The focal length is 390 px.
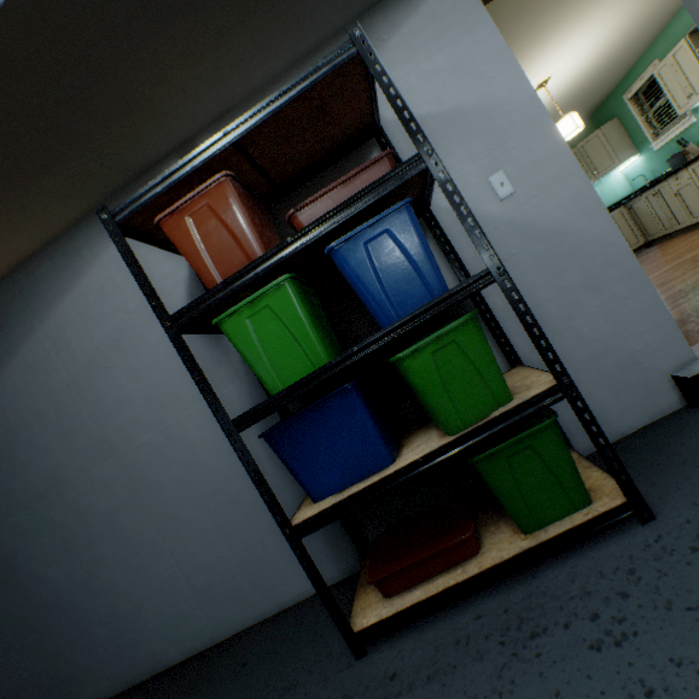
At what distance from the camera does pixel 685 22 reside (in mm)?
4571

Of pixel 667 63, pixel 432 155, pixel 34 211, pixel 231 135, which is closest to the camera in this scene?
pixel 432 155

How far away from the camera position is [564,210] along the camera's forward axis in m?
1.85

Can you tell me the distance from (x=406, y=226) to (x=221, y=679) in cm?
224

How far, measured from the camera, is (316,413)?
1526 millimetres

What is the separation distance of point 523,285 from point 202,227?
4.90 feet

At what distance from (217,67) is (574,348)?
2.14 m

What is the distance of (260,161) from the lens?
1742mm

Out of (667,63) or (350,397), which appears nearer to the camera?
(350,397)

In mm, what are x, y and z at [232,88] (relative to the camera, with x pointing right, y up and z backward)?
(-578, 1296, -1962)

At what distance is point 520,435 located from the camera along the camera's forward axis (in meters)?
1.37

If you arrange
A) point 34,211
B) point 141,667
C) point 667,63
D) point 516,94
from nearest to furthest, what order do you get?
point 516,94 < point 34,211 < point 141,667 < point 667,63

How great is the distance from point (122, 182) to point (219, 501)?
1832 millimetres

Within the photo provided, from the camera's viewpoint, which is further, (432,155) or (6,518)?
(6,518)

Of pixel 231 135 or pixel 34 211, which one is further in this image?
pixel 34 211

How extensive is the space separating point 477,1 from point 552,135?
2.45ft

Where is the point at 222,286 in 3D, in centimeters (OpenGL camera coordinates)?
(-48, 24, -149)

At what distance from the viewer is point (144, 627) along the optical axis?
2.30m

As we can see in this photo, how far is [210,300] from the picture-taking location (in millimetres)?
1497

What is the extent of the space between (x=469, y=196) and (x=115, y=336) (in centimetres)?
208

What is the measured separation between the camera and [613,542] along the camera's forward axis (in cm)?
128

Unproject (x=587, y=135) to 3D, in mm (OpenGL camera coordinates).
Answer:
(4327, 3874, -6918)

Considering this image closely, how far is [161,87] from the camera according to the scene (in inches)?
69.2
